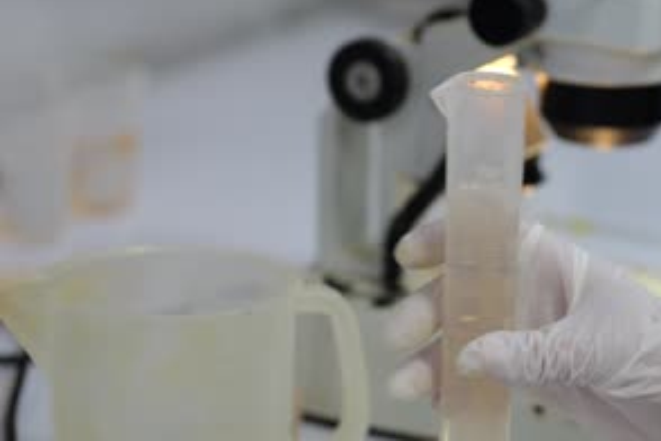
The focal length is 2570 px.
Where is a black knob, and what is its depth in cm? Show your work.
Location: (367, 79)
Edge pixels: (363, 39), (374, 120)
Size in the image = sqrt((374 - 363)^2 + (120 - 39)^2) = 82 px
Actual size: about 4.2 cm
Depth = focal length * actual size / size in the image = 2570 * 4.2 / 82 = 131.6 cm
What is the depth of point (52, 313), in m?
1.131
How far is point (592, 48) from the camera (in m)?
1.314
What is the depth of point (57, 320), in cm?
112.6
